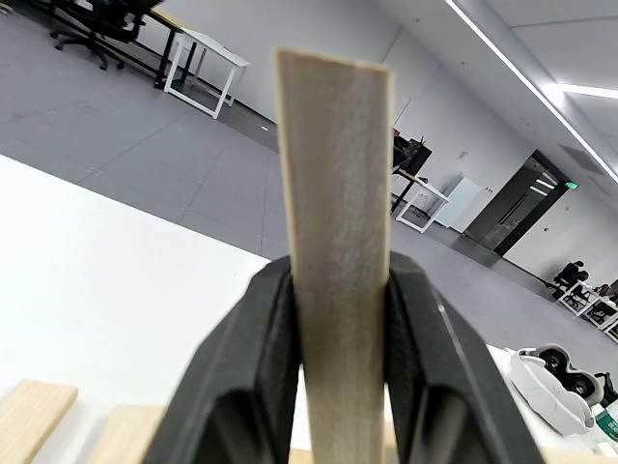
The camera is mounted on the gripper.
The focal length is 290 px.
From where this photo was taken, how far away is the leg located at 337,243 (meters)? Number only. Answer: 0.067
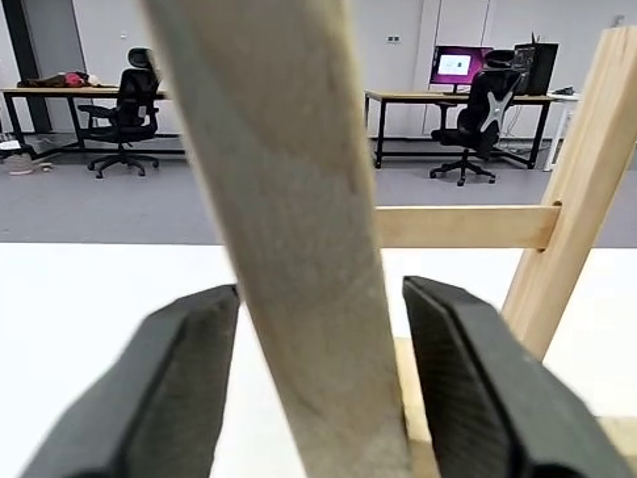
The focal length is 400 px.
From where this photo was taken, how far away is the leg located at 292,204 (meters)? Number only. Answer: 0.067
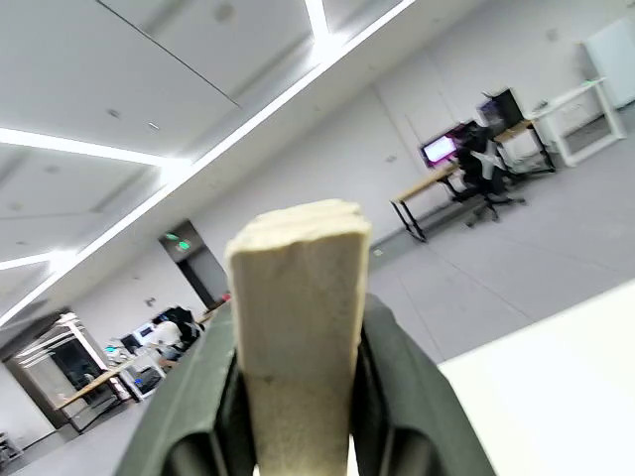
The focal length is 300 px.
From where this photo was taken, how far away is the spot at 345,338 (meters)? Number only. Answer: 0.060
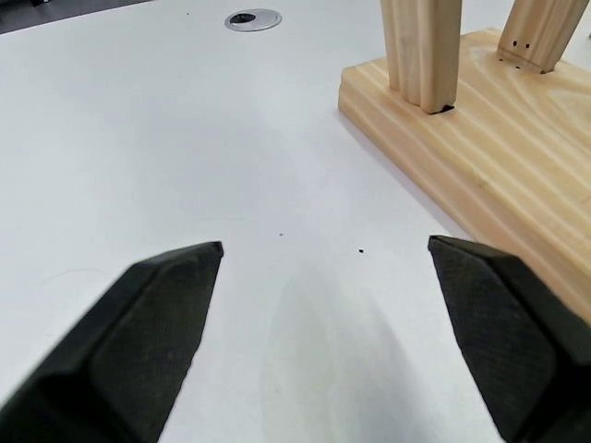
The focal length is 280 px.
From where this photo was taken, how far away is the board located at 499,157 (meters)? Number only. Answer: 0.143
